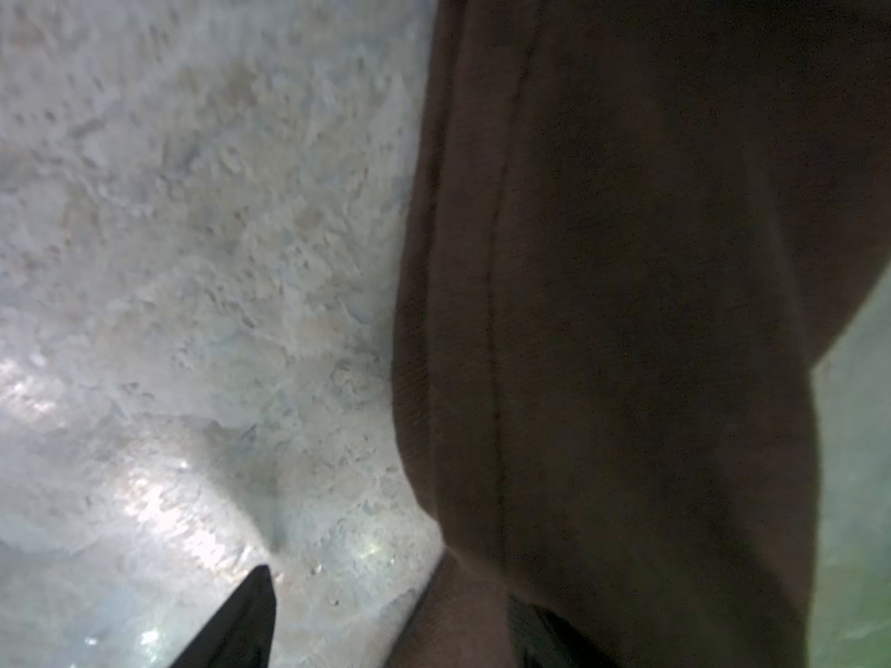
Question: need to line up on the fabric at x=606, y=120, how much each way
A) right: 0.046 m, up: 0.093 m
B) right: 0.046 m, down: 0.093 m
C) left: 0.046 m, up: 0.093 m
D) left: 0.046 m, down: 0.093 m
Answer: A

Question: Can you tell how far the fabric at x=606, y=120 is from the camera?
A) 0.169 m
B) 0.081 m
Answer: B

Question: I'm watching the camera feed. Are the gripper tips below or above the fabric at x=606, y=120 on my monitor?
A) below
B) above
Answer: A

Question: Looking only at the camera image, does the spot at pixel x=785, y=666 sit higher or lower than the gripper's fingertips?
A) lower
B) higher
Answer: A

